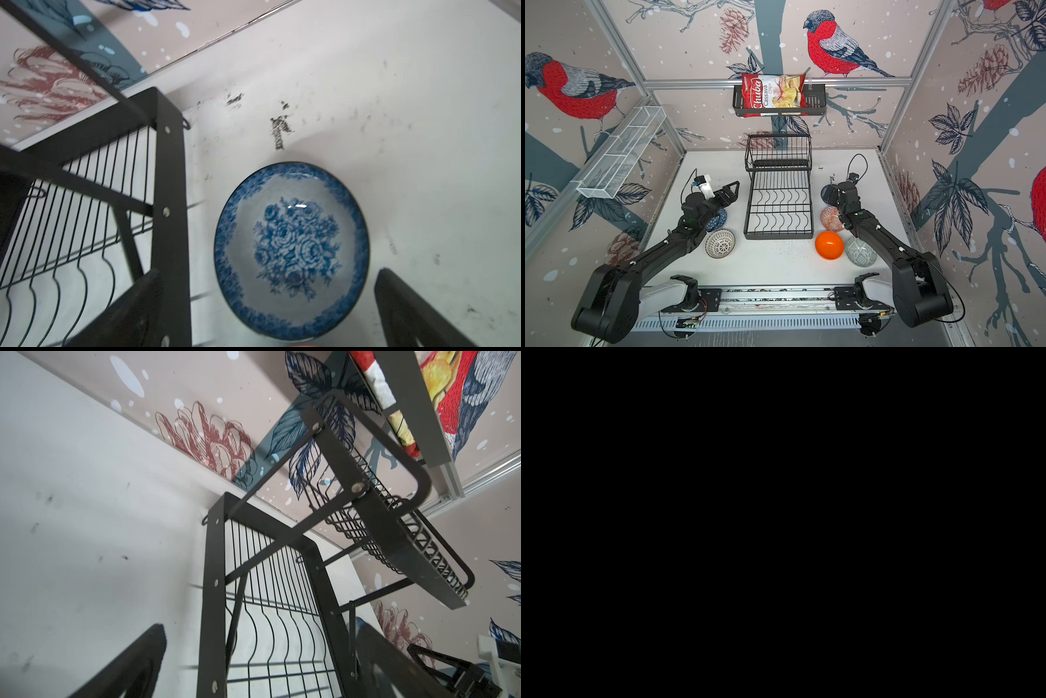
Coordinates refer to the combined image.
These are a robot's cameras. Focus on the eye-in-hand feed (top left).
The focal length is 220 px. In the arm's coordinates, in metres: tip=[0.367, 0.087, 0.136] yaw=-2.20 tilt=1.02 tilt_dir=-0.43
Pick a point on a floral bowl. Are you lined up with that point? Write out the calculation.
Floral bowl: pixel (291, 249)
Spot straight below the gripper: (308, 284)
Offset right in the image ~ -0.014 m
Offset up in the image ~ 0.027 m
Image right, in the arm's axes = (cos(yaw), sin(yaw)) = (cos(-2.20), sin(-2.20)) = (-0.589, -0.808)
Image up, in the arm's axes = (-sin(yaw), cos(yaw)) = (0.808, -0.589)
Move = offset right * image right + offset up * image up = -0.014 * (-0.589, -0.808) + 0.027 * (0.808, -0.589) = (0.030, -0.005) m
New position = tip + move = (0.367, 0.087) + (0.030, -0.005) = (0.397, 0.082) m
Length of the move = sqrt(0.030**2 + (-0.005)**2) = 0.030 m
Lined up (within 0.02 m)? 0.030 >= 0.02, so no
